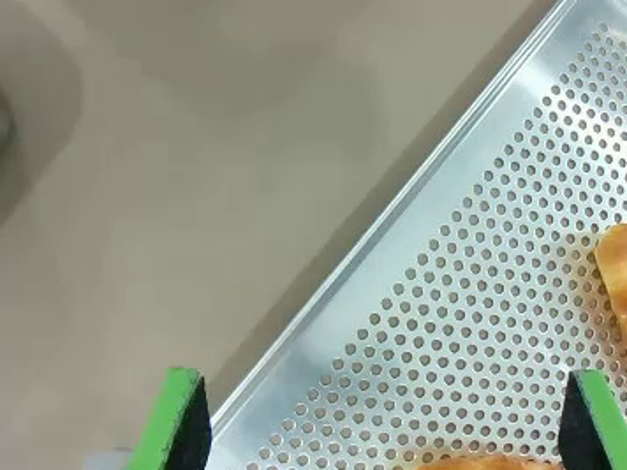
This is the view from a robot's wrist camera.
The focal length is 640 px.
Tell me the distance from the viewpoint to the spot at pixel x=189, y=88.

267 mm

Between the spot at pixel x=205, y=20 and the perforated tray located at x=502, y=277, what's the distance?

174 mm

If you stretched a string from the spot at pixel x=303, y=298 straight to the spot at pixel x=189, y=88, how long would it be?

102 mm

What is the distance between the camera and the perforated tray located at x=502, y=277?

272 mm

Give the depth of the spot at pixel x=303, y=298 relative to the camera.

264 mm

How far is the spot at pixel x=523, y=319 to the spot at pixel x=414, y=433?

70 mm

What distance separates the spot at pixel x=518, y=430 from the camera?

268 mm

